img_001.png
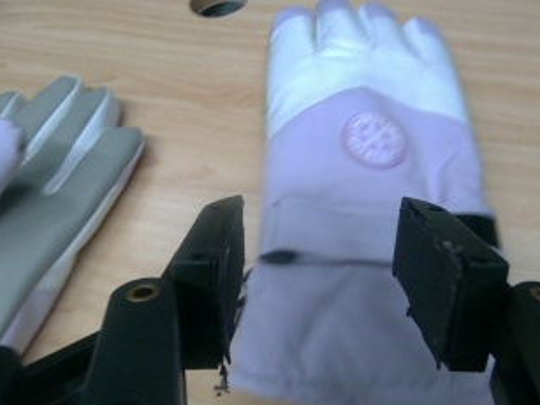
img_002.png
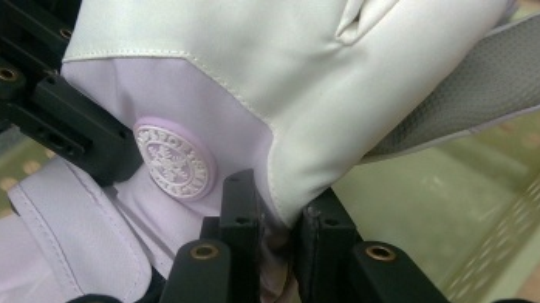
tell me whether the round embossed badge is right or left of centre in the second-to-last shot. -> right
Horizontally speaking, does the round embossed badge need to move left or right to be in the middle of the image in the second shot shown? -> right
